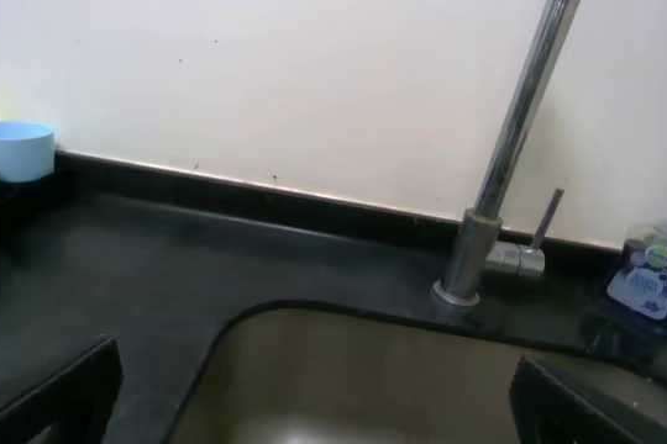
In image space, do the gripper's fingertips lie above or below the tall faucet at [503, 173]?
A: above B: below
B
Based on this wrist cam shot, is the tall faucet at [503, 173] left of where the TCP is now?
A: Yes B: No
B
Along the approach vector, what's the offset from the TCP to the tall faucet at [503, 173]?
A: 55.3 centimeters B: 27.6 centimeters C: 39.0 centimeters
B
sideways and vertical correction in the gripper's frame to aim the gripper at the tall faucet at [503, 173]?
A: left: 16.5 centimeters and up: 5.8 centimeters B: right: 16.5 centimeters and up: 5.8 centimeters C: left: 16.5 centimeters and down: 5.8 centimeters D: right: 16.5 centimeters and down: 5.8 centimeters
D
